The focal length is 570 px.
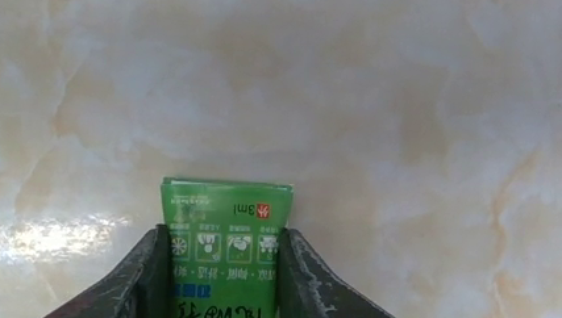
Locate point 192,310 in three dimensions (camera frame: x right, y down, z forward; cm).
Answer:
(-2.2, 3.7, 13.8)

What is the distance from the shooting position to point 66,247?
0.15 m

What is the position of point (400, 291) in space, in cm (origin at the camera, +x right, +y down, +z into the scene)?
(3.4, 3.8, 16.6)

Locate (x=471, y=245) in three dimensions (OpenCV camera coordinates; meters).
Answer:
(0.056, 0.025, 0.171)

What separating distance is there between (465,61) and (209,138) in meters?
0.08

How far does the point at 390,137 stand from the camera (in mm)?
170

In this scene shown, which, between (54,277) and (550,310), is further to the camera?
(550,310)

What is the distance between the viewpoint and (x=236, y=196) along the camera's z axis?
0.472ft

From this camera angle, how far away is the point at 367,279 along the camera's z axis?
16.5 cm

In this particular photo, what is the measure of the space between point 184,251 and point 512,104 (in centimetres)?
10.8

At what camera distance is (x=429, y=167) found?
6.73 inches

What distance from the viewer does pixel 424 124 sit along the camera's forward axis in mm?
172

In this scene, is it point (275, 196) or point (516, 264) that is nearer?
point (275, 196)

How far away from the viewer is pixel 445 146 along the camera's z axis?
17.2cm

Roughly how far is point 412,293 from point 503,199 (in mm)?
40

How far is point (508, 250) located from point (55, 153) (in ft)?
0.44

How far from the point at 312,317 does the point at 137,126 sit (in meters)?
0.09

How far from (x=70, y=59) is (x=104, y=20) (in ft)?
0.05

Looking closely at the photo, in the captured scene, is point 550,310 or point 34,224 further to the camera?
point 550,310

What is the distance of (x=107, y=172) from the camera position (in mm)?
156

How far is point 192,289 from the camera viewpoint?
0.14 metres
